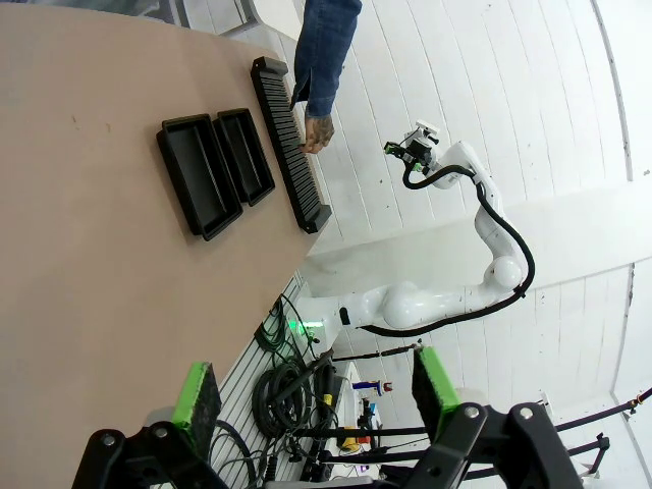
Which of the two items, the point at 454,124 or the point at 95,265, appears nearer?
the point at 95,265

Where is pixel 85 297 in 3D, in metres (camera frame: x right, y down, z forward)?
(-0.257, 0.053, 0.337)

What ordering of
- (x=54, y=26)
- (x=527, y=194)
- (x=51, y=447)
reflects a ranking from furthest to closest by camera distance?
(x=527, y=194) > (x=54, y=26) > (x=51, y=447)

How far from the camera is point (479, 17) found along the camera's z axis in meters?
1.62

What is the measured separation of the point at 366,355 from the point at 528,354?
4.011 feet

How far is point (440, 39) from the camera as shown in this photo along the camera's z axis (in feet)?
5.66

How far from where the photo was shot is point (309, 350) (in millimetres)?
1188

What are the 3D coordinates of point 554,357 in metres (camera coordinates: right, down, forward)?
(1.730, 0.814, 2.296)

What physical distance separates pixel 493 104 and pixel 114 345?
207.6 cm

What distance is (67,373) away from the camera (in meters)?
0.29

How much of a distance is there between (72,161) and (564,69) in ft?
7.44

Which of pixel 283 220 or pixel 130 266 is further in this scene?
pixel 283 220

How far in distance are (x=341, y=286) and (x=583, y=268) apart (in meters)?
1.59

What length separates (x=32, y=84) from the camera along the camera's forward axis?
284mm

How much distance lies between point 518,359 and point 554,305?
1.672 ft

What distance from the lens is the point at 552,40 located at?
1549 mm

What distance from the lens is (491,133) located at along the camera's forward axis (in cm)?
186.4

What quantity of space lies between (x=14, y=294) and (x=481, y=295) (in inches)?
42.12

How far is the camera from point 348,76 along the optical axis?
1.93 metres

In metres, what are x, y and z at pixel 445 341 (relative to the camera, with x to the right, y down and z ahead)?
(0.863, 0.661, 2.453)

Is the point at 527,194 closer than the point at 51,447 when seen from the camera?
No

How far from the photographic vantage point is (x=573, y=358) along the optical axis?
7.402 feet

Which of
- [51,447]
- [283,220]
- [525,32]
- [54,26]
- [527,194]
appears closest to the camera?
[51,447]
